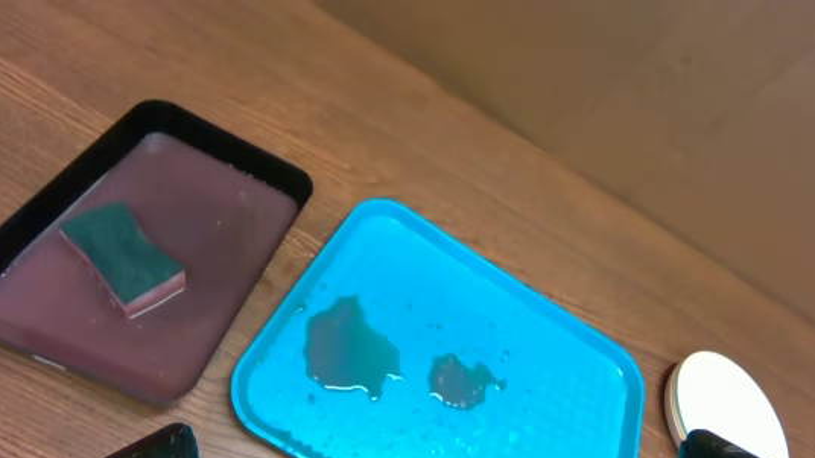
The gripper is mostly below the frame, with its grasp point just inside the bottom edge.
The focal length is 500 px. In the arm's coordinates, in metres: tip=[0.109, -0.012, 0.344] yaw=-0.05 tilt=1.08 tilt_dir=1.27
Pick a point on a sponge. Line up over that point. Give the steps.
Sponge: at (140, 274)
Where the gripper would land: below the picture
Error right in the picture: about -0.120 m
Error up in the picture: about 0.195 m
Picture right, in the arm's axes = (cos(yaw), sin(yaw)) = (cos(-0.05), sin(-0.05)) = (0.999, -0.050)
Picture up, in the arm's axes = (-sin(yaw), cos(yaw)) = (0.050, 0.999)
Move = error right * picture right + error up * picture up = -0.120 * (0.999, -0.050) + 0.195 * (0.050, 0.999) = (-0.110, 0.201) m
Goal = tip + move = (0.109, -0.012) + (-0.110, 0.201) = (-0.001, 0.189) m
Distance to move = sqrt((-0.110)^2 + 0.201^2) = 0.229 m
Already lined up (within 0.02 m)? 0.229 >= 0.02, so no
